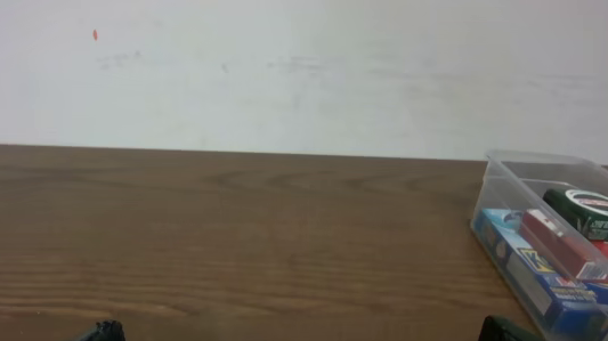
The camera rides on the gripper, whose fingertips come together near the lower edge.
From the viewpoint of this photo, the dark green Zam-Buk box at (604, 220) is 33 centimeters away.
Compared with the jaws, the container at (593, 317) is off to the right.
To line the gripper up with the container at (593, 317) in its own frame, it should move 25 centimeters right and 14 centimeters down.
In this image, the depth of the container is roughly 30 centimeters.
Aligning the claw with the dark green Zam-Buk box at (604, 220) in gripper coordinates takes 28 centimeters right and 9 centimeters down.
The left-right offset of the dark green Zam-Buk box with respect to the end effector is 28 centimeters right.
